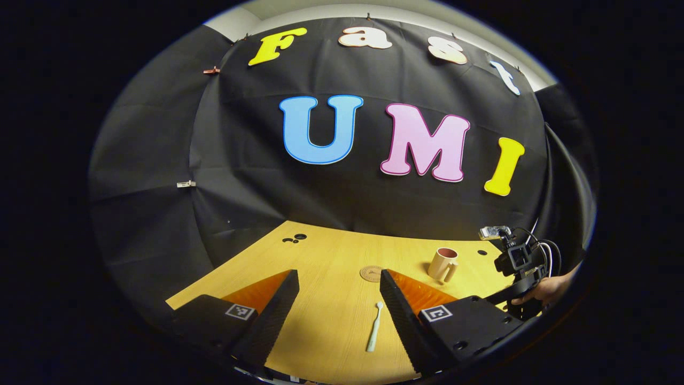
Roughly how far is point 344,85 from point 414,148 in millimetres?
390

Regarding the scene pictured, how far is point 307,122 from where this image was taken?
59.4 cm

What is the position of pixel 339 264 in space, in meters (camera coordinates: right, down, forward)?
(-0.006, 0.257, 0.524)

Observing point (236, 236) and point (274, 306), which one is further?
point (236, 236)

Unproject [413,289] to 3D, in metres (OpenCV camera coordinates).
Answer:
(0.056, 0.082, 0.105)

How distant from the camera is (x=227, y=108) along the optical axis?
0.587 m

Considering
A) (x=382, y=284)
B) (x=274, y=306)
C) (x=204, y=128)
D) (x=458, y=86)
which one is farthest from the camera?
(x=204, y=128)

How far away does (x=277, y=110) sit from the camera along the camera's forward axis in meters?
0.602

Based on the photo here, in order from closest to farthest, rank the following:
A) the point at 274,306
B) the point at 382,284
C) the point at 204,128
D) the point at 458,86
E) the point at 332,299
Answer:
the point at 274,306 → the point at 382,284 → the point at 332,299 → the point at 458,86 → the point at 204,128

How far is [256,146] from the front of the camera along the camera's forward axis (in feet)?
2.160

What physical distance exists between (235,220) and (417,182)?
0.829m

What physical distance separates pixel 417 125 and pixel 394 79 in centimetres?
23.8

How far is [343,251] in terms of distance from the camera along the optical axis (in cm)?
60.9

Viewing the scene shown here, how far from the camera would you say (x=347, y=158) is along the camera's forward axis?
63.2cm

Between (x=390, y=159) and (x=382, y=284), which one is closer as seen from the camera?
(x=382, y=284)

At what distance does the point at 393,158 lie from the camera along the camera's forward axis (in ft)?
1.967

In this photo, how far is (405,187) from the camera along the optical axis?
2.119 feet

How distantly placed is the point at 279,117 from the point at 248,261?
0.630 meters

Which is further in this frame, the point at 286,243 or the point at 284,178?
the point at 284,178

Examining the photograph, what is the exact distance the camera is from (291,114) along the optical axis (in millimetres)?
596

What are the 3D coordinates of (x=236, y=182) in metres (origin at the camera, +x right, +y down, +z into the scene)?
(-0.485, -0.074, 0.684)

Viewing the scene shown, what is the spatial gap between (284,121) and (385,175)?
47.5 cm

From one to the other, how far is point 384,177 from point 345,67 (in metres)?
0.557
